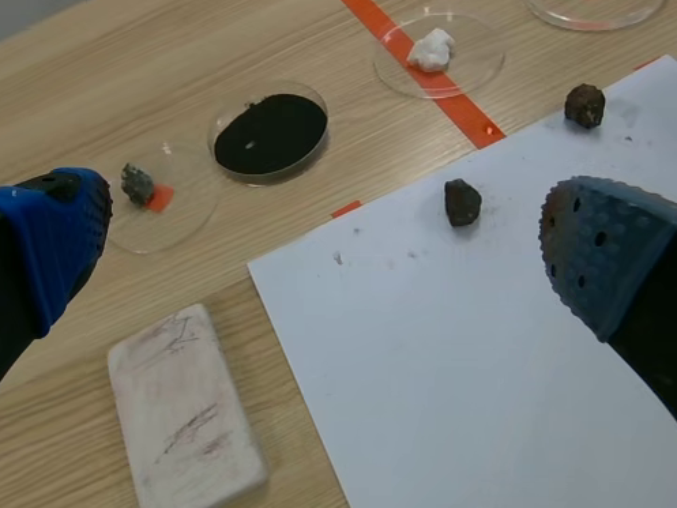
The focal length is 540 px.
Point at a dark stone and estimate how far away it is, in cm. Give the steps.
Location: (461, 198)
Opposite edges: (463, 180), (463, 225)
Apparent size = 225 − 180 = 45 px
Real size ≈ 2.6 cm
Distance from the camera = focal length × real size ÷ apparent size = 540 × 2.6 ÷ 45 = 31.2 cm
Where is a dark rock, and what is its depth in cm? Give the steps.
Location: (138, 184)
Opposite edges: (122, 170), (150, 198)
Apparent size = √((150 − 122)² + (198 − 170)²) = 40 px
Real size ≈ 2.7 cm
Distance from the camera = focal length × real size ÷ apparent size = 540 × 2.7 ÷ 40 = 36.5 cm
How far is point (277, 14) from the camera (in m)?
0.475
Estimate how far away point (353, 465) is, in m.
0.253
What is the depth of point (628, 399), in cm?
24.1
